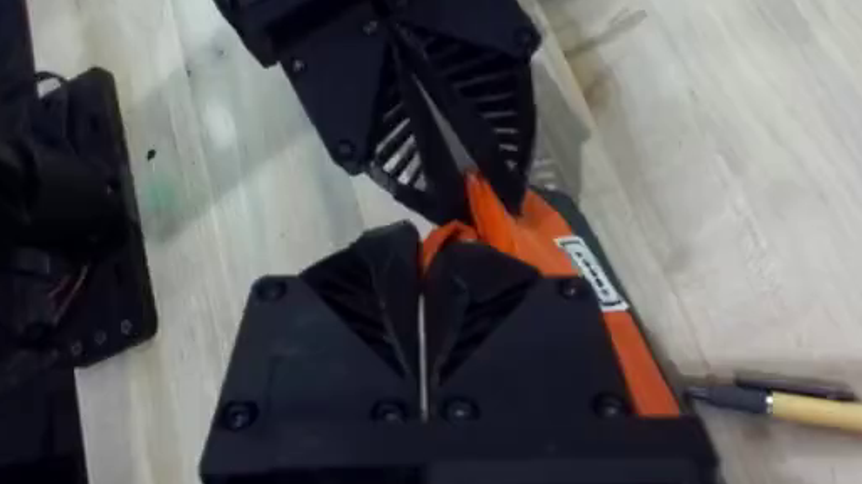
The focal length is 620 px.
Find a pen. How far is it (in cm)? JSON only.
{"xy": [810, 404], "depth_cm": 25.0}
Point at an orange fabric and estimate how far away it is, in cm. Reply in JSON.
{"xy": [523, 236], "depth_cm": 23.1}
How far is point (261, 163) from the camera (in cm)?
38.3
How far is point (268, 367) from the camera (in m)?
0.123
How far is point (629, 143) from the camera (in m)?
0.307
